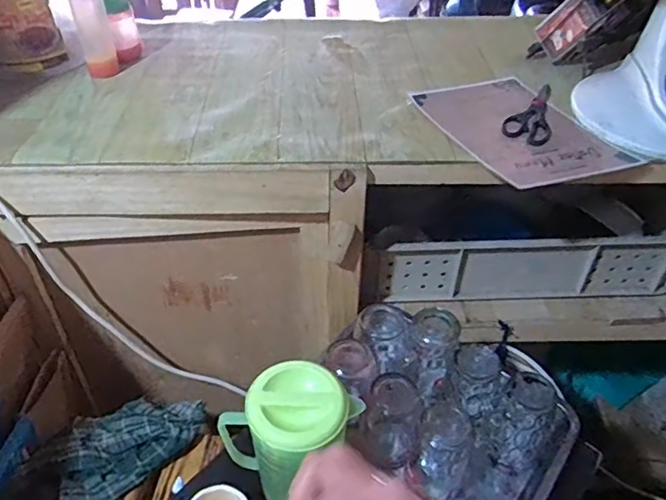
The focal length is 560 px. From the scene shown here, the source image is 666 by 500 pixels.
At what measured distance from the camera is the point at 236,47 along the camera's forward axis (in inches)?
42.47

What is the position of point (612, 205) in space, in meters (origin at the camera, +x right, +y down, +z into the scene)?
(0.508, -0.083, 1.044)

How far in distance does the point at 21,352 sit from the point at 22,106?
1.331ft

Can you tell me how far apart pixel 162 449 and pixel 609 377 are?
1.207 m

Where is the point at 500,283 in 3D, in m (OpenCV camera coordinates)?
(0.303, 0.061, 1.035)

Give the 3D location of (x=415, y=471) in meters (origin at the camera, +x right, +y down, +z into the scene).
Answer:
(0.105, 0.286, 0.732)

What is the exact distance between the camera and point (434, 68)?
1.033 metres

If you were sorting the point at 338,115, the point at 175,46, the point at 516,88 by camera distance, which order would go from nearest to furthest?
the point at 338,115
the point at 516,88
the point at 175,46

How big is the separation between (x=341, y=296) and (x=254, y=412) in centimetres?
37.0

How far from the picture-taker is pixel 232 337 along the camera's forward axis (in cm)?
103.4

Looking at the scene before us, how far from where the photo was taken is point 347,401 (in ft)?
2.010

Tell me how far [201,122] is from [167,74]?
205 millimetres

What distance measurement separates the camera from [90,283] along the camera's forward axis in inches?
36.14

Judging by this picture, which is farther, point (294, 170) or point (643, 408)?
point (643, 408)

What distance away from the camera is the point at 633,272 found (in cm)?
104.8

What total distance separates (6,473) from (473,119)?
869 millimetres

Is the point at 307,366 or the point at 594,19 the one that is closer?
the point at 307,366

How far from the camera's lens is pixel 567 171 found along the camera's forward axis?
78.8 cm

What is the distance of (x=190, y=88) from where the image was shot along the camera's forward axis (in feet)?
3.082

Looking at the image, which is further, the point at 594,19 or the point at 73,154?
the point at 594,19

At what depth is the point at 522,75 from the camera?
1020mm

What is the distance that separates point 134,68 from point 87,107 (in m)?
0.156

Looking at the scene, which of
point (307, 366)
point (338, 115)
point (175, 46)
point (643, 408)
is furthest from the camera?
point (643, 408)
